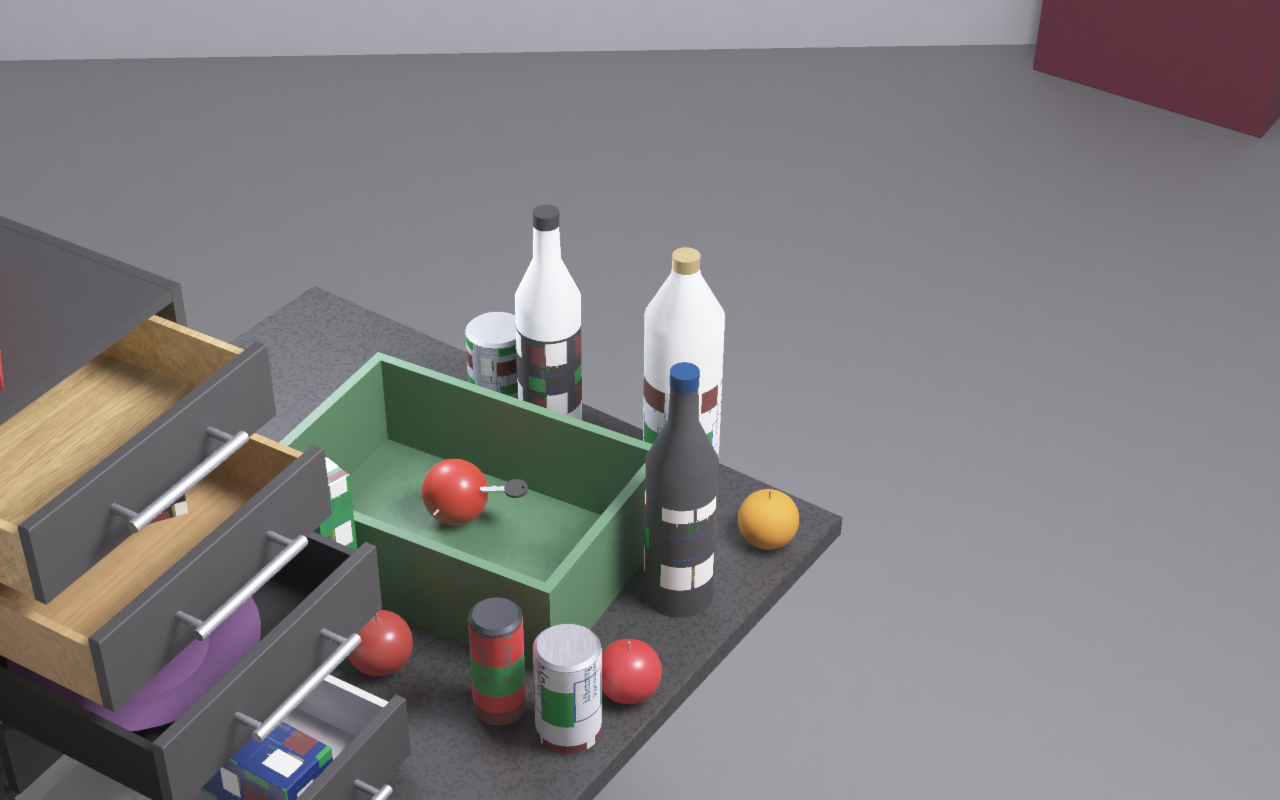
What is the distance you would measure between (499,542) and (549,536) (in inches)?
2.23

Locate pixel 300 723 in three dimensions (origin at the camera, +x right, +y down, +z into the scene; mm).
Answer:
(-338, 322, 1925)

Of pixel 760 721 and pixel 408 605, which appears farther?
pixel 760 721

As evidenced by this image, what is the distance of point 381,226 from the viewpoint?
426.0 cm

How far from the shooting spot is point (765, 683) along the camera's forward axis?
10.375 feet

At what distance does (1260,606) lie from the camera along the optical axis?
331.9 centimetres

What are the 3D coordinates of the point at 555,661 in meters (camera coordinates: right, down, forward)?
(-0.081, 0.250, 1.847)

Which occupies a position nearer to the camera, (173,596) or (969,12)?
(173,596)

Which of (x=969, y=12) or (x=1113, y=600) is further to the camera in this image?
(x=969, y=12)

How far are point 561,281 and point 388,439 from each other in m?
0.301

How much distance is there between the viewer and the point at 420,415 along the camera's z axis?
7.398 feet

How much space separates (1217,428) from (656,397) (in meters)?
1.912

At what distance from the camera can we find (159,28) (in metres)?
4.831

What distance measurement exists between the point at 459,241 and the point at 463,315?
0.930 feet

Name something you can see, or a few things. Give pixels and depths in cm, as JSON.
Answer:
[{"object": "key", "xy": [509, 488], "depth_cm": 214.5}]

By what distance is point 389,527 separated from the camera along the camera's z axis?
200.3 cm

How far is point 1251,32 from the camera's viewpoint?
4.482m

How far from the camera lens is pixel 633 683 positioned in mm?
1933
